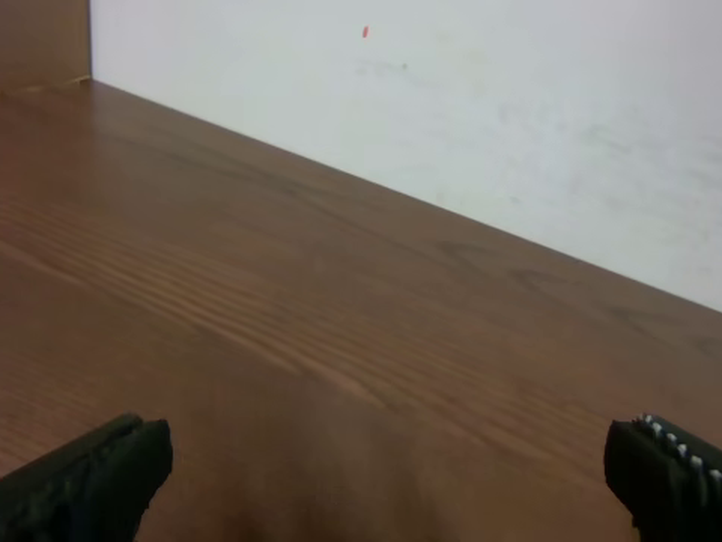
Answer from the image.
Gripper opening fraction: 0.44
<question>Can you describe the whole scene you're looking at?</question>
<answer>I'm looking across an empty brown surface with visible grain, which meets a white wall with a small red mark and some faint smudges. A tan, flat-sided object or panel shows in the upper left corner. The dark tips of my gripper poke in at the two lower corners.</answer>
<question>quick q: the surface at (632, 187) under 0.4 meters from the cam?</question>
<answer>Nope</answer>
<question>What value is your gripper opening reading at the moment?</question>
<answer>My gripper opening fraction reads 0.44.</answer>
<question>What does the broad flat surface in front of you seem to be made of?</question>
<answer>It seems to be made of wood, or something with a wood-grain finish.</answer>
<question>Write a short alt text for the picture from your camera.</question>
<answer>A bare brown tabletop against a marked white wall, with dark gripper fingertips at the bottom corners.</answer>
